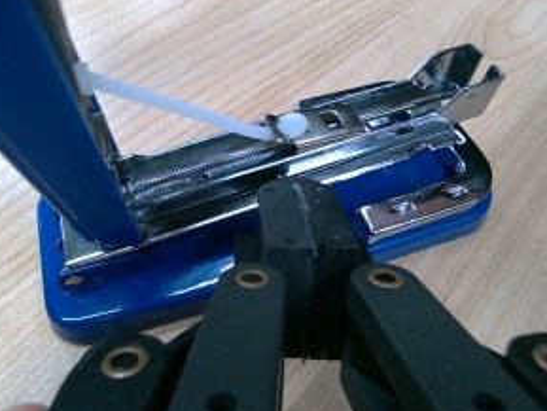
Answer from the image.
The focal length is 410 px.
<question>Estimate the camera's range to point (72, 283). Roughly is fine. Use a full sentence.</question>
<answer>The range from the camera to point (72, 283) is 10 centimetres.</answer>
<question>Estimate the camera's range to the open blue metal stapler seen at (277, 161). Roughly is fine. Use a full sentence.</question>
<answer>The range from the camera to the open blue metal stapler seen at (277, 161) is 10 centimetres.</answer>
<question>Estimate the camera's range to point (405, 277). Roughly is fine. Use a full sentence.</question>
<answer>The range from the camera to point (405, 277) is 7 centimetres.</answer>
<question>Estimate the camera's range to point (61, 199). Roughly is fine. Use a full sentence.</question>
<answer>The range from the camera to point (61, 199) is 8 centimetres.</answer>
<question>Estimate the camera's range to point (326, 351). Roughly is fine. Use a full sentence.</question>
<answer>The range from the camera to point (326, 351) is 8 centimetres.</answer>
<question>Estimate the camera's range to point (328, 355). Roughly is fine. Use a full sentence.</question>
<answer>The range from the camera to point (328, 355) is 8 centimetres.</answer>
